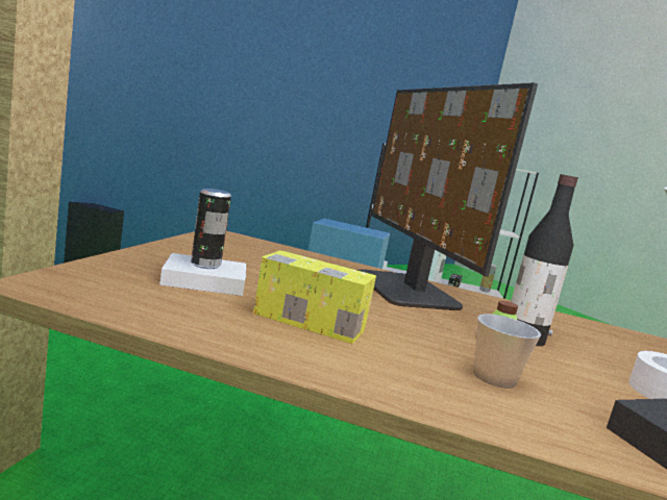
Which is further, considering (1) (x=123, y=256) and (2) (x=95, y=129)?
(2) (x=95, y=129)

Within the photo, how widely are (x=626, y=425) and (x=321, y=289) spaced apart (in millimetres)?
430

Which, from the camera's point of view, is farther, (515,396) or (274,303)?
(274,303)

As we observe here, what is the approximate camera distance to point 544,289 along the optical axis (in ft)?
2.98

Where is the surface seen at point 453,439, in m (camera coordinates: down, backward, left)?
(0.211, -0.588, -0.134)

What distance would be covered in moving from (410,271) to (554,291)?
31.6 cm

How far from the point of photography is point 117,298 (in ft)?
2.57

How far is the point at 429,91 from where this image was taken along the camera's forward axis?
112.2 cm

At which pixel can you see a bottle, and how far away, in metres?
[546, 263], 0.901 metres

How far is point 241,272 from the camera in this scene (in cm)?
93.2

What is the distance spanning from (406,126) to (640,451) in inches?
31.74

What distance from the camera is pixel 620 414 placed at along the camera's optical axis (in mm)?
649

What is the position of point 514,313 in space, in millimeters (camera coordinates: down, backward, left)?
(97, -811, -279)

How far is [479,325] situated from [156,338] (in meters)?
0.43

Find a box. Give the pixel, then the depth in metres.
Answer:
[203, 278], 0.883 metres

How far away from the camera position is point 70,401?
1.56 metres

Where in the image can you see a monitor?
[448,180]

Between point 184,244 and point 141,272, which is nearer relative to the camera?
point 141,272

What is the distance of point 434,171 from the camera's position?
1.07m

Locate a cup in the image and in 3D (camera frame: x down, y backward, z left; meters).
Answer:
(502, 349), at (0.134, -0.708, -0.228)

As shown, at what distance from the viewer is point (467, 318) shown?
1021 millimetres
